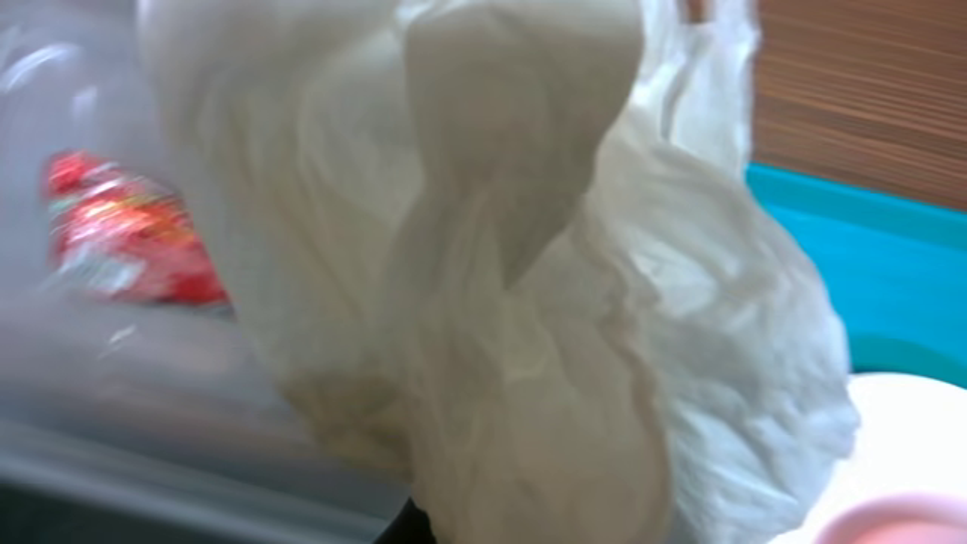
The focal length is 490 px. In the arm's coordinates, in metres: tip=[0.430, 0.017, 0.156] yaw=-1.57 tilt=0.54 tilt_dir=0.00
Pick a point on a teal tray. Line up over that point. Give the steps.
Teal tray: at (884, 242)
Spot straight below the gripper: (483, 365)
Error right in the picture ~ 0.212 m
Error up in the picture ~ 0.065 m
Picture right, in the arm's axes = (cos(yaw), sin(yaw)) = (cos(-1.57), sin(-1.57)) = (0.001, -1.000)
Picture up, in the arm's axes = (-sin(yaw), cos(yaw)) = (1.000, 0.001)
Move = error right * picture right + error up * picture up = 0.212 * (0.001, -1.000) + 0.065 * (1.000, 0.001) = (0.065, -0.212) m
Target = tip + move = (0.430, 0.017) + (0.065, -0.212) = (0.495, -0.195) m
Length of the move = sqrt(0.065**2 + (-0.212)**2) = 0.222 m
Already lined up (within 0.02 m)? 0.222 >= 0.02, so no
